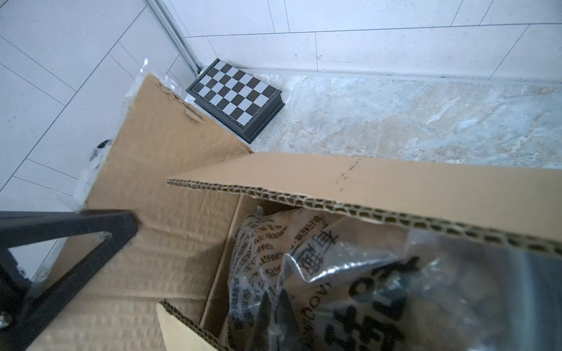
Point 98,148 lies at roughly 19.1 in from the camera.
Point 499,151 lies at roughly 12.2 in from the camera.
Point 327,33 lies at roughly 16.6 in from the camera.
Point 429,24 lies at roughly 13.6 in from the camera.
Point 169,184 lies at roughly 5.8 in from the camera.
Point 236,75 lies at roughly 19.7 in from the camera.
